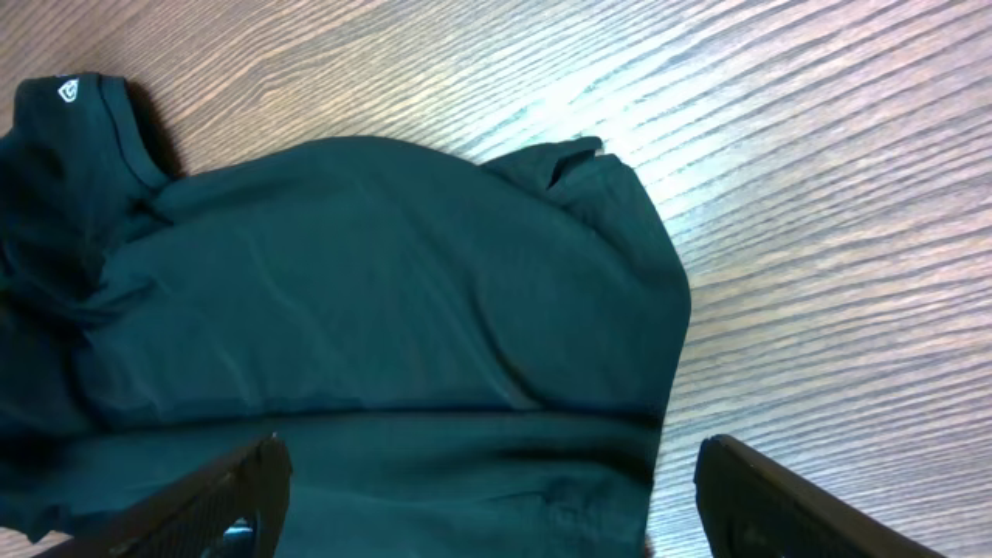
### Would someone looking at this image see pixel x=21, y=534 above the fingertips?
no

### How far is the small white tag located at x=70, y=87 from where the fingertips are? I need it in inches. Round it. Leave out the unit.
16

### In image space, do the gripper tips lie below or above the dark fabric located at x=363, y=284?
below

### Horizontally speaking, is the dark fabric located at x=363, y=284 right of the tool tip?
no

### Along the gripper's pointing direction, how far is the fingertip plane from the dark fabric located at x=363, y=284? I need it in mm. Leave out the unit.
210

